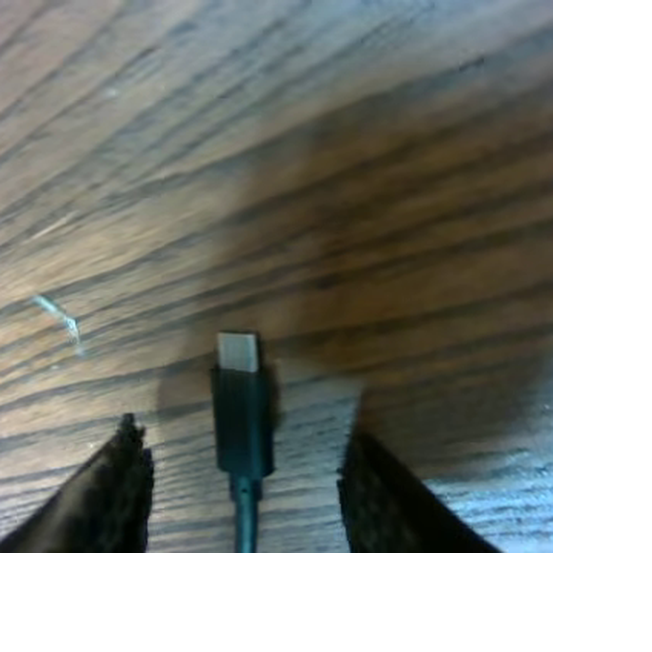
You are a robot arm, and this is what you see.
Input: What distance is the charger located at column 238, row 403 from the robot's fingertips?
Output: 1.2 cm
